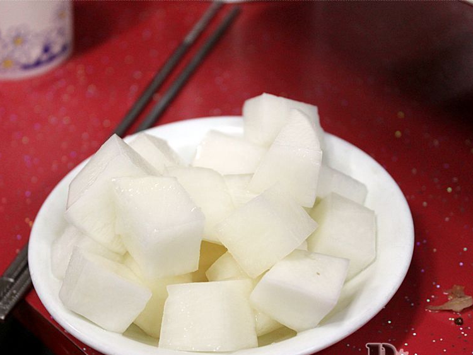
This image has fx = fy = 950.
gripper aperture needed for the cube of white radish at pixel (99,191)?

3.0 centimetres

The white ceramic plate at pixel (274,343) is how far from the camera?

31.7 centimetres

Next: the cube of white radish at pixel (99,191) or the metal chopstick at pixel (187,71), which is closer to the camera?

The cube of white radish

